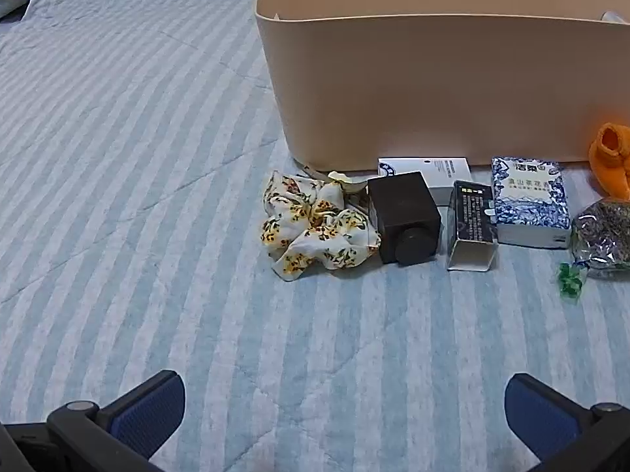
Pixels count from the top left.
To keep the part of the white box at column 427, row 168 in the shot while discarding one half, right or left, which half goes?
left

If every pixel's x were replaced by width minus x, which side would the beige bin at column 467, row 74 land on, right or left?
left

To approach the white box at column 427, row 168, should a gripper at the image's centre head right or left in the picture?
right

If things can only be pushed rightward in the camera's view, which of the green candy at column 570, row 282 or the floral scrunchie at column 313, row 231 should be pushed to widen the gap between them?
the green candy

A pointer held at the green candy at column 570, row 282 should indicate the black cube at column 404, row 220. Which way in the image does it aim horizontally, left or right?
left

